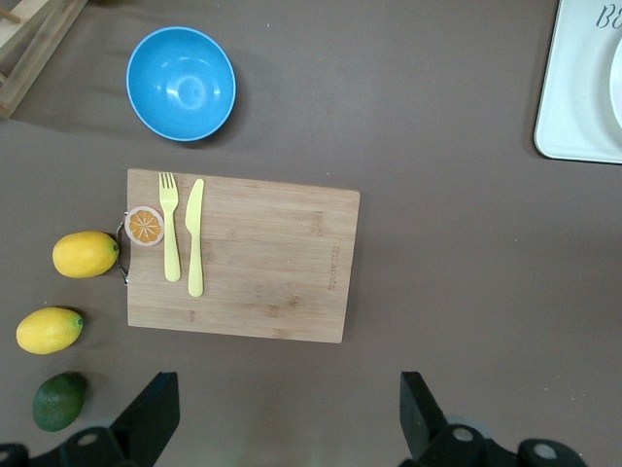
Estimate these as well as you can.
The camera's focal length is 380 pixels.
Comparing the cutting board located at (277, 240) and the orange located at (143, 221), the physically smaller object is the orange.
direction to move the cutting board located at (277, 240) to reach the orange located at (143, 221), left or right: left
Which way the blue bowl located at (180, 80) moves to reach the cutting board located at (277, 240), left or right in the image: right.
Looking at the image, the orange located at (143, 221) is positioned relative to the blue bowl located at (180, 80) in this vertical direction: down.
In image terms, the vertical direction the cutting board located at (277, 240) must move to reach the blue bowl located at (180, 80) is up.
